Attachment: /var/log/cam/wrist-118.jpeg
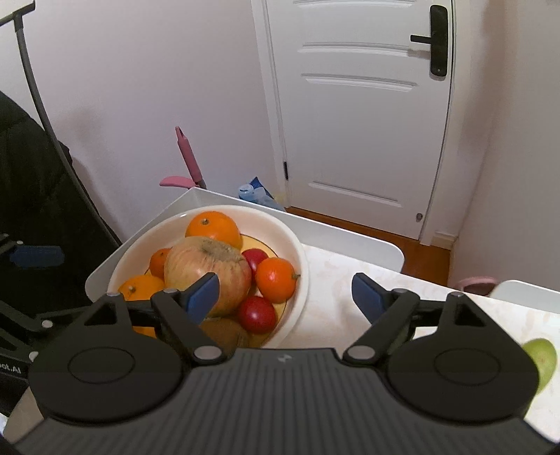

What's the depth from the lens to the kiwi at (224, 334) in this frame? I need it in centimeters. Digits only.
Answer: 17
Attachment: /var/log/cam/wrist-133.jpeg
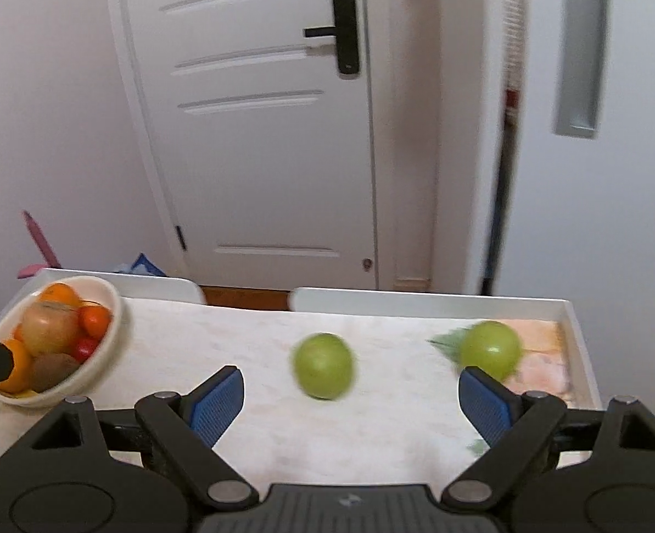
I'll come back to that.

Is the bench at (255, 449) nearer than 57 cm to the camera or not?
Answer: yes
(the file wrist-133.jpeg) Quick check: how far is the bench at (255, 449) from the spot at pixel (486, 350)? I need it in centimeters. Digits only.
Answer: 21
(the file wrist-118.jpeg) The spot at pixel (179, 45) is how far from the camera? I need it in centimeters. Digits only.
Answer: 68
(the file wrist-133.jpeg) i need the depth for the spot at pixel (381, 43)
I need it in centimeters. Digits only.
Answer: 100
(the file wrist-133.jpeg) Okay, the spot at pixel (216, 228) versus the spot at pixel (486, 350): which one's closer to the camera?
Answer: spot at pixel (486, 350)
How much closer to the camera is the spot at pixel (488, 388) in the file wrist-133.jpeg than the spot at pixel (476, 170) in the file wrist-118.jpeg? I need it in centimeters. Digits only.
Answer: 75
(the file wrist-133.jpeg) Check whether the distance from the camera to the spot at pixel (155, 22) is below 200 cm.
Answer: yes
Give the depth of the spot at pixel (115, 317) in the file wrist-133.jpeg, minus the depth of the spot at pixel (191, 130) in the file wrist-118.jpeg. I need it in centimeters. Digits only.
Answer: -47
